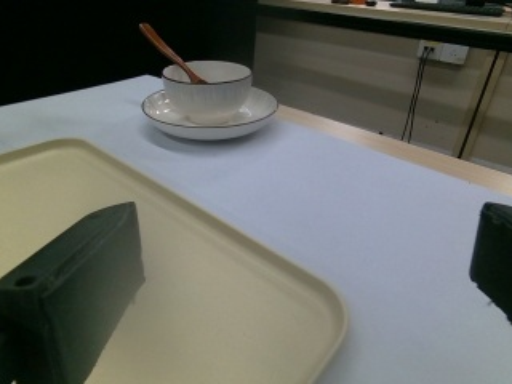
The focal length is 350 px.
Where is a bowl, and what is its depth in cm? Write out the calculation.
Pixel: (210, 101)
Edge pixels: (165, 92), (248, 92)
Apparent size = 248 - 165 = 83 px
Physical size ≈ 10.0 cm
Depth = focal length × physical size / apparent size = 350 × 10.0 / 83 = 42.2 cm
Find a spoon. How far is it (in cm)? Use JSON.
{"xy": [168, 52], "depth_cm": 46.8}
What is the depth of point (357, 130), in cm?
52.6
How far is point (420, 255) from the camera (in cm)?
27.7
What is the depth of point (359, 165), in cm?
39.8
